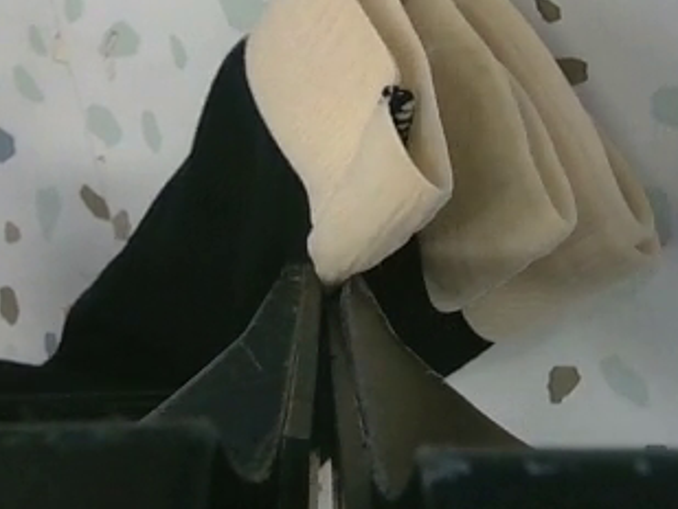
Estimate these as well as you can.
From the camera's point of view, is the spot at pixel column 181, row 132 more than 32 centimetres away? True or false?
false
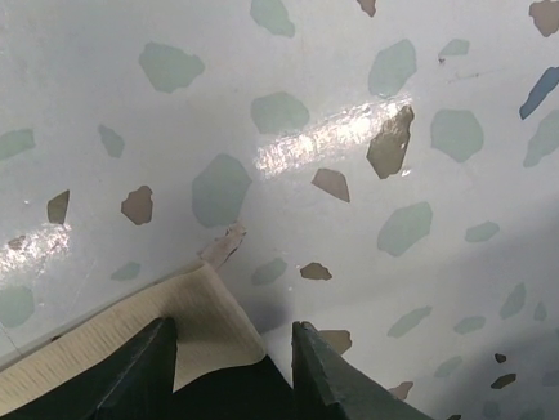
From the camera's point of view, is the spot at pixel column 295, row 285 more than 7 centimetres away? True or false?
true
